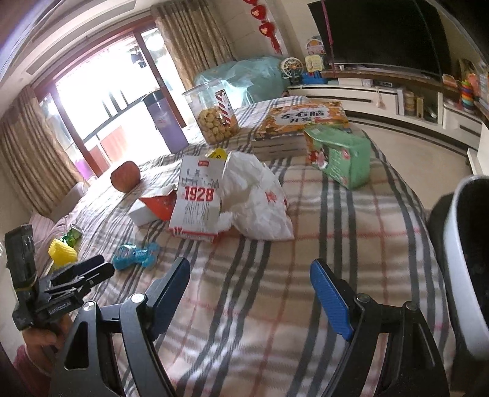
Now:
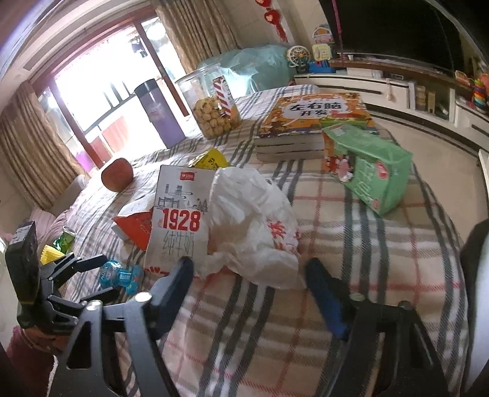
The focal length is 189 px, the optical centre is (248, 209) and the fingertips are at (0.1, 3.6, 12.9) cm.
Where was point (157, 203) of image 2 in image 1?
[180, 182]
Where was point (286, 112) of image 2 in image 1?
[277, 120]
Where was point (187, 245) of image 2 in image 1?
[203, 211]
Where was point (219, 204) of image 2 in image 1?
[230, 175]
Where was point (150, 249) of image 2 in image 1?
[174, 215]
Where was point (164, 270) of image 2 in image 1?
[185, 230]
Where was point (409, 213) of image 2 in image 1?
[375, 187]
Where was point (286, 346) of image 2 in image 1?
[282, 286]
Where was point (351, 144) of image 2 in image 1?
[324, 139]
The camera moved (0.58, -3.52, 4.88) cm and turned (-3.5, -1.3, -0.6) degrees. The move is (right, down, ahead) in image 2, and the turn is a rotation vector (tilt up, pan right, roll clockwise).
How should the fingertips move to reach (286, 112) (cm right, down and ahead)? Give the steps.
Match in image 1: (277, 120)
Lens distortion: too large to triangulate
Depth ≈ 26.8 cm
Right of the camera ≈ 6.1 cm
Down from the camera ≈ -15.6 cm
Offset = (right, down, depth) - fingertips = (6.1, -15.6, 26.8) - (0.1, 3.6, 12.9) = (6.0, -19.2, 13.9) cm
If I closed now, would that point be between the fingertips? no
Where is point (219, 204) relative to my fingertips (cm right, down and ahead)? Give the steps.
Match in image 1: (230, 175)
Lens distortion: small
Without the rotation = (230, 175) rotated by (3.5, 1.3, 0.6) degrees = (235, 163)
Parallax in y = 163 - 204 = -41 px
Pixels from centre = 163 - 209 = -46 px
Depth = (focal length × move down - pixels from centre × move ahead) / parallax = (189 × (-3.52) - (-46) × 4.88) / (-41) = (-665.28 - (-224.48)) / (-41) = -440.8 / (-41) = 10.8 cm
Right of the camera = (x - centre x) × depth / focal length = (219 - 248) × 10.8 / 189 = -1.7 cm
Down from the camera = (y - centre y) × depth / focal length = (204 - 209) × 10.8 / 189 = -0.3 cm
Offset = (right, down, depth) - fingertips = (-1.7, -0.3, 10.8) - (0.1, 3.6, 12.9) = (-1.8, -3.9, -2.1) cm
If I closed now, would that point be between the fingertips? no
